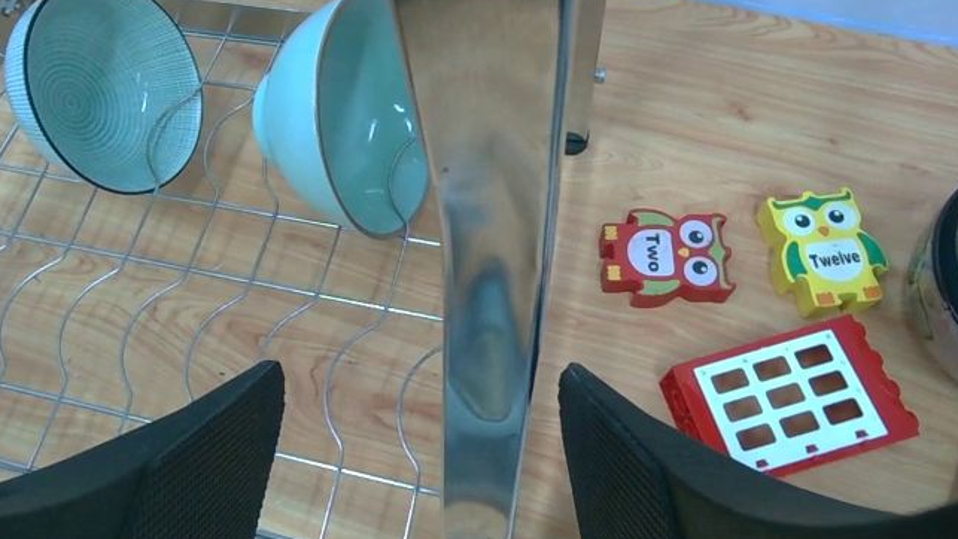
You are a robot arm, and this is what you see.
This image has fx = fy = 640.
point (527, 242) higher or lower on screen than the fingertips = Higher.
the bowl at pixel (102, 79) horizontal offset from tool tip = Left: 19 cm.
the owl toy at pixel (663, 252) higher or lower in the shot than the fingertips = Higher.
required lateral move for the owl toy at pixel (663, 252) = Right.
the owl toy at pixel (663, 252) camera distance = 36 cm.
